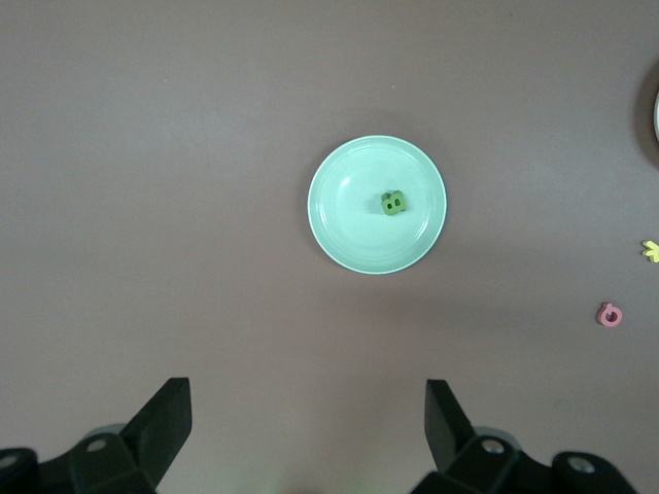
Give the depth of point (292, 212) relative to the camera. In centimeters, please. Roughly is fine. It's 61 cm away.
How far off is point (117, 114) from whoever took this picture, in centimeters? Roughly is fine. Around 58 cm.
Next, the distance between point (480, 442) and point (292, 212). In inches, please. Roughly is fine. I get 20 in.
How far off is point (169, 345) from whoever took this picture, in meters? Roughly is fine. I'd estimate 0.64 m.
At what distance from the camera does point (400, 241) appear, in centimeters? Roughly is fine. Estimated at 61 cm.
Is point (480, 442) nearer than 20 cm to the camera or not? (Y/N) Y
